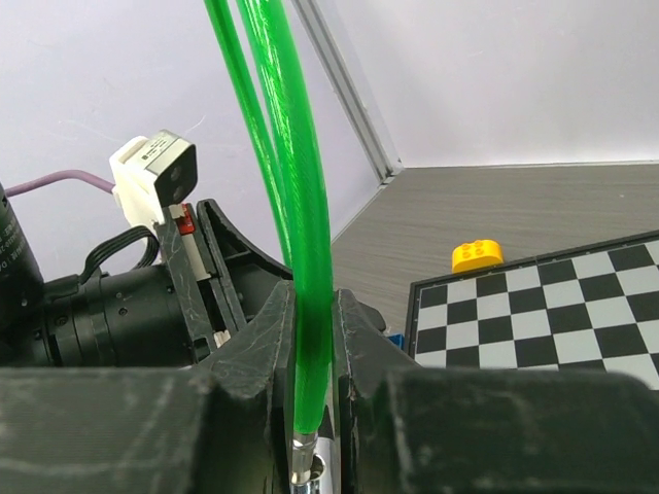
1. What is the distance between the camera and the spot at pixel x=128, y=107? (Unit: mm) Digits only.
647
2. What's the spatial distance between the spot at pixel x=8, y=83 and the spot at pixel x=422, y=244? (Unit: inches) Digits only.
23.7
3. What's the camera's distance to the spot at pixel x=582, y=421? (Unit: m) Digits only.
0.032
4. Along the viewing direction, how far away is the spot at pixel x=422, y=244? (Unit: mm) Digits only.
691
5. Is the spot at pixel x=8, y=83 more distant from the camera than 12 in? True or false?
true
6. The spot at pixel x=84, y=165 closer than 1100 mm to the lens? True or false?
true
